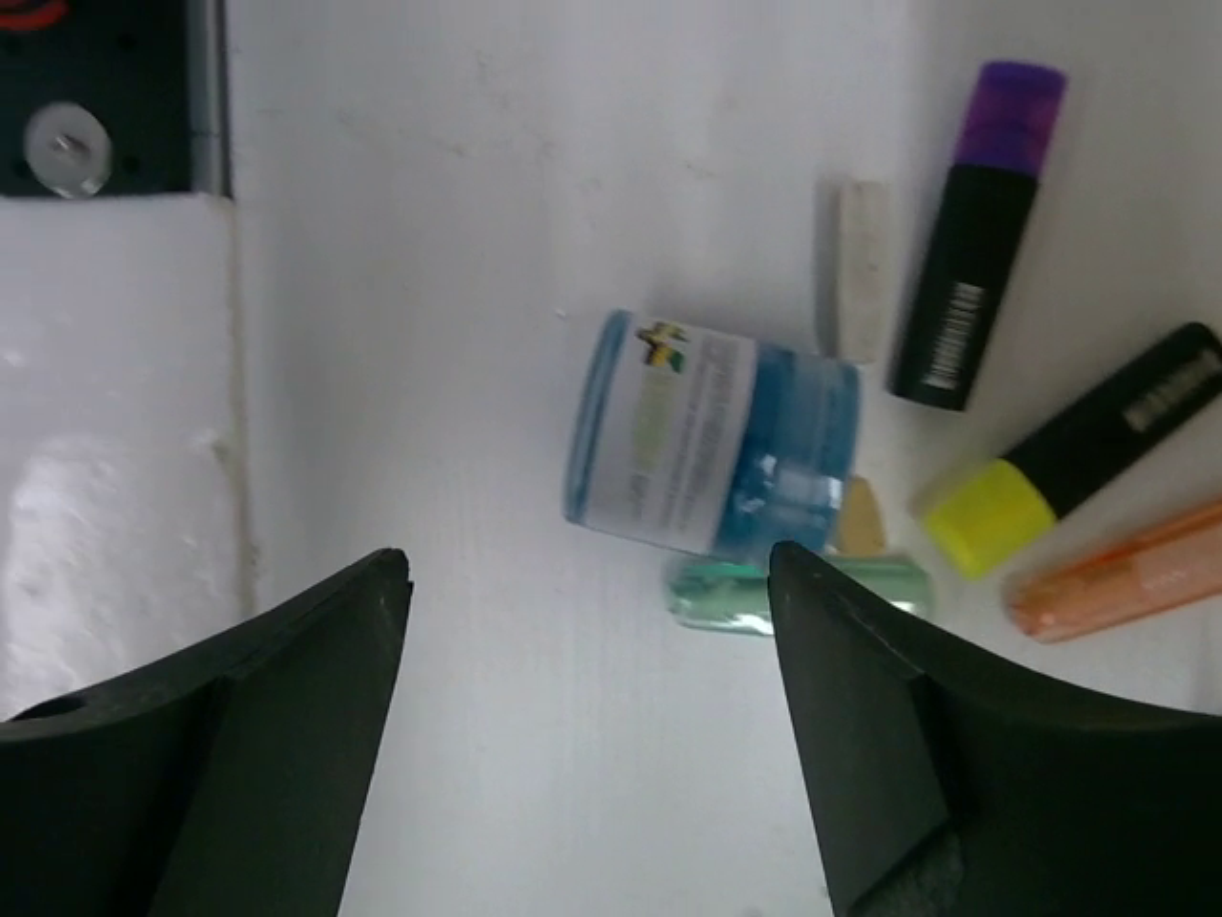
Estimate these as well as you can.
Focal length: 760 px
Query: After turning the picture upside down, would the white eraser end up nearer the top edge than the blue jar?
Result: No
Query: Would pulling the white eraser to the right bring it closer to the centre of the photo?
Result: No
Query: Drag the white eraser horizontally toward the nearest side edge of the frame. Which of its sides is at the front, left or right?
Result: Right
